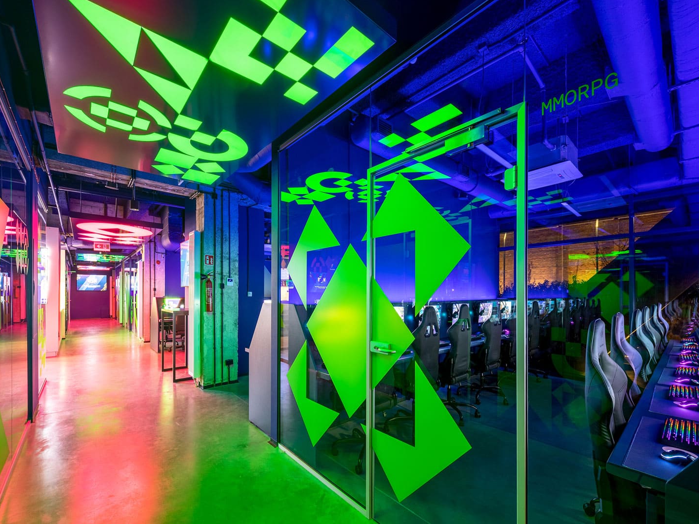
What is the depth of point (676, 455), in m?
1.36
